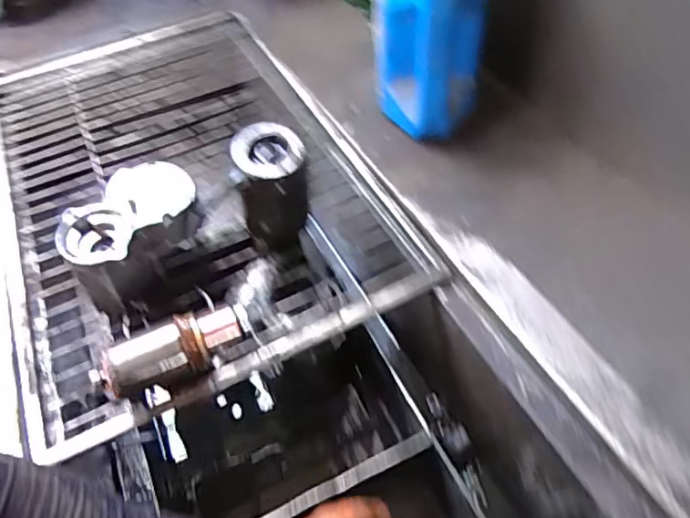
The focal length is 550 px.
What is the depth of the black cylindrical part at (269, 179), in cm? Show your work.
Endpoints: (261, 122), (285, 251)
Actual span ≈ 14.4 cm
Span in the image = √((285 − 261)² + (251 − 122)²) = 131 px
Depth = focal length × actual span ÷ span in the image = 550 × 14.4 ÷ 131 = 60.5 cm
